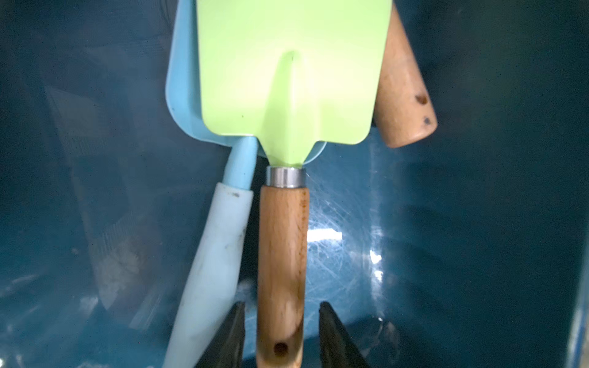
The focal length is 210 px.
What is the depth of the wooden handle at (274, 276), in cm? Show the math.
Actual size ≈ 2.1 cm
Edges: (258, 276), (305, 278)
Size in the image = √((305 − 258)² + (278 − 276)²) = 47 px
Depth = focal length × actual size / size in the image = 210 × 2.1 / 47 = 9.4 cm
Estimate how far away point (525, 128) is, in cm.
7.1
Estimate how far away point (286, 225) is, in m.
0.09
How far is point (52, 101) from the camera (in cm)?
8.4
